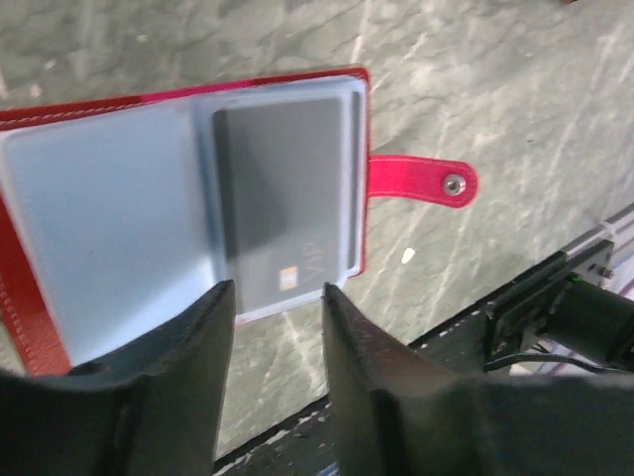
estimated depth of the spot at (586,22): 288 mm
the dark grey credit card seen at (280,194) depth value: 171 mm
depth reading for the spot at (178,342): 89 mm
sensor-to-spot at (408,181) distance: 213 mm
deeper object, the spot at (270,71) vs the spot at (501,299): the spot at (501,299)
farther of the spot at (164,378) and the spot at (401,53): the spot at (401,53)
